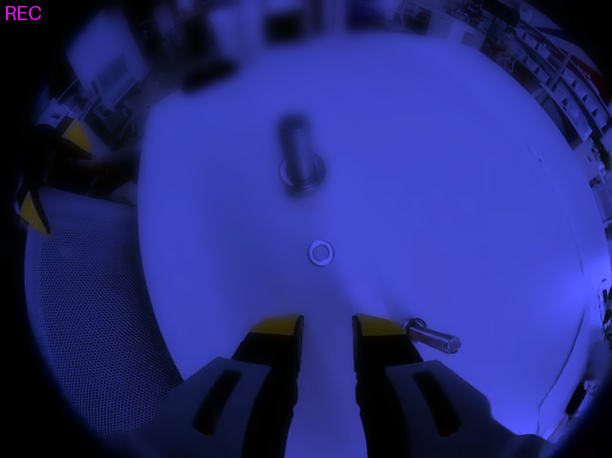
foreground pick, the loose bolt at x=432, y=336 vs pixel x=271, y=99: the loose bolt at x=432, y=336
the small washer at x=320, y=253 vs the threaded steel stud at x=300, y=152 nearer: the threaded steel stud
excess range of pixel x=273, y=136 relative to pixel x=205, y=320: 2.2 inches
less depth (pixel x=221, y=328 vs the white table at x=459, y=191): pixel x=221, y=328
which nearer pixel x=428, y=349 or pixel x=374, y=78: pixel x=428, y=349
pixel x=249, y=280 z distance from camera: 5.5 inches
